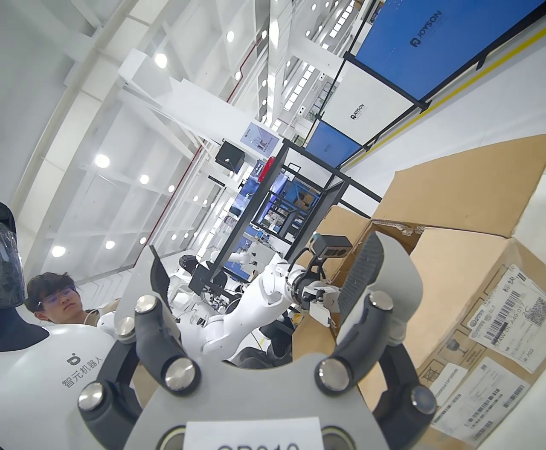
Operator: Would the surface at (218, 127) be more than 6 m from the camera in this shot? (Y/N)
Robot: N
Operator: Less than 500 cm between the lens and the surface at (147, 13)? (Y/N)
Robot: Y
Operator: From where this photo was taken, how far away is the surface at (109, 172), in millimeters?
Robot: ~3845 mm
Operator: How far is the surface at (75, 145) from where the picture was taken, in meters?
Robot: ~3.053 m
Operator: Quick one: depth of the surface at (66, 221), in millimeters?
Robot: ~3533 mm
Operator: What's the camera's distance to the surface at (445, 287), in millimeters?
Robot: ~224 mm
